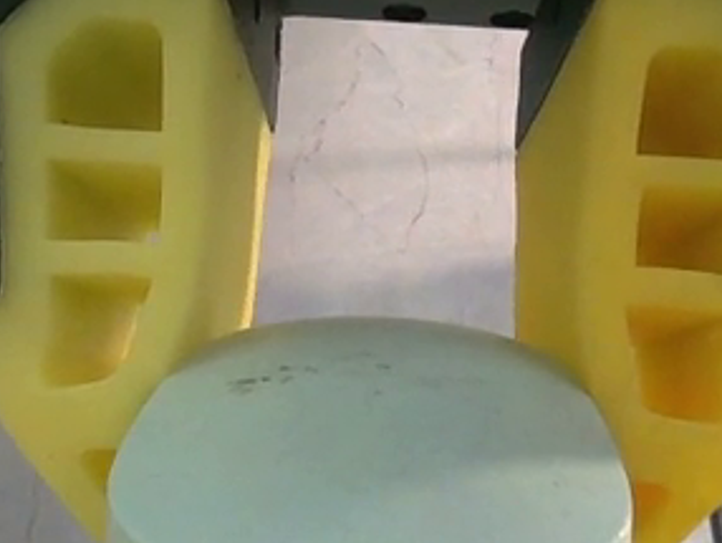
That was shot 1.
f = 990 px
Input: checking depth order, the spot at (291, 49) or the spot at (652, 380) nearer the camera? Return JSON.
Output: {"result": "spot at (652, 380)"}
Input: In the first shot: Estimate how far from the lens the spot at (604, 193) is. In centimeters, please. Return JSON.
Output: {"result_cm": 8.8}
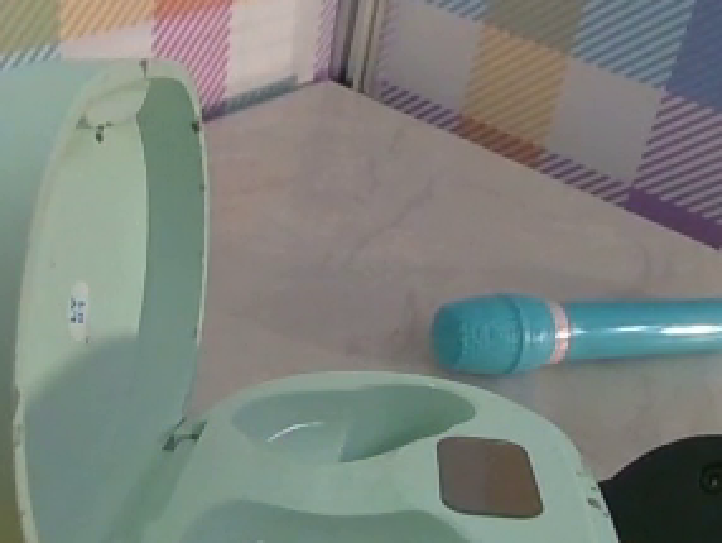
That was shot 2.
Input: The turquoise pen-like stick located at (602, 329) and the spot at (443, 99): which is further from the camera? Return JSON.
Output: {"result": "spot at (443, 99)"}
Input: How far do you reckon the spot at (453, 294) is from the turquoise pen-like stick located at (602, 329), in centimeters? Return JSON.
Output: {"result_cm": 10.2}
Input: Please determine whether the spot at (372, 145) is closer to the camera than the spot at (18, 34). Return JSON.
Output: {"result": false}
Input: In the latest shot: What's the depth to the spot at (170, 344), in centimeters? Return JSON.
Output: {"result_cm": 10.4}
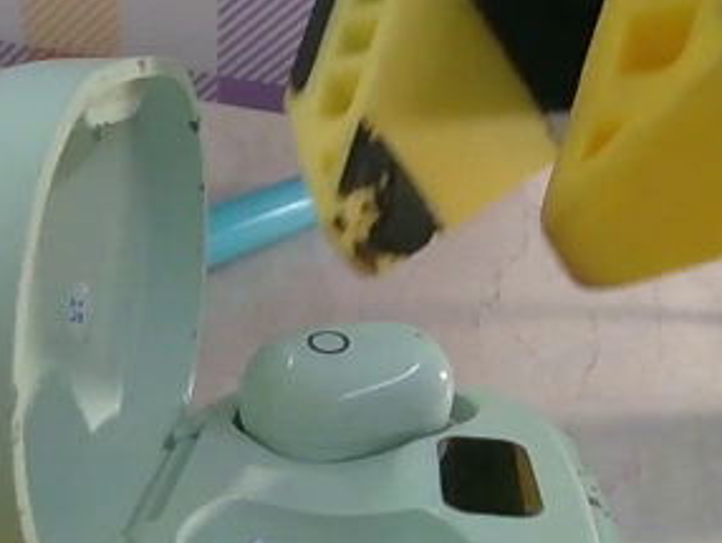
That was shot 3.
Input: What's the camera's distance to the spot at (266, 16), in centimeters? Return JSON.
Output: {"result_cm": 79.6}
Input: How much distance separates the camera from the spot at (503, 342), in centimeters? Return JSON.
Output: {"result_cm": 54.9}
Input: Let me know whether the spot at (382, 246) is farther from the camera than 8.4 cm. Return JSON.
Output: {"result": true}
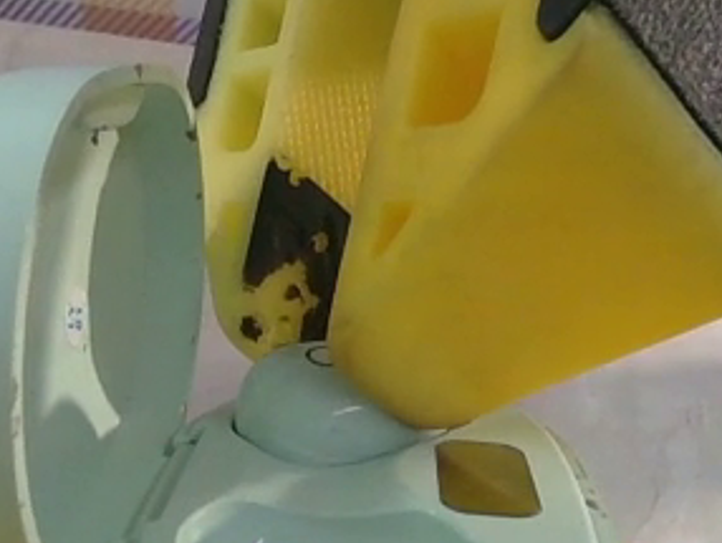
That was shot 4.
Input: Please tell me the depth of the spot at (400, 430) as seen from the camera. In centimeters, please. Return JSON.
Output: {"result_cm": 9.4}
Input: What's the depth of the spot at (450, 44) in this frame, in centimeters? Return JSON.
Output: {"result_cm": 8.8}
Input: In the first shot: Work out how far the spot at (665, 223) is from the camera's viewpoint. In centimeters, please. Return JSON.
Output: {"result_cm": 9.2}
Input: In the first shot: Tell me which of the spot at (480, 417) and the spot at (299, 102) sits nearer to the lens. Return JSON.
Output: {"result": "spot at (480, 417)"}
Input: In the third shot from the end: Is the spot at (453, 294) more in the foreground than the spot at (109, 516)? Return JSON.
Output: {"result": false}
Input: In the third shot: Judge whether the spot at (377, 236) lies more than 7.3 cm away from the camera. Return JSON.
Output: {"result": true}
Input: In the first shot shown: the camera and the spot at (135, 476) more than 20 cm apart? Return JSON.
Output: {"result": false}
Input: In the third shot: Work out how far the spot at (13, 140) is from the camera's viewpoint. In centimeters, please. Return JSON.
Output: {"result_cm": 6.0}
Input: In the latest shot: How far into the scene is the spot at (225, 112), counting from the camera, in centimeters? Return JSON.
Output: {"result_cm": 11.9}
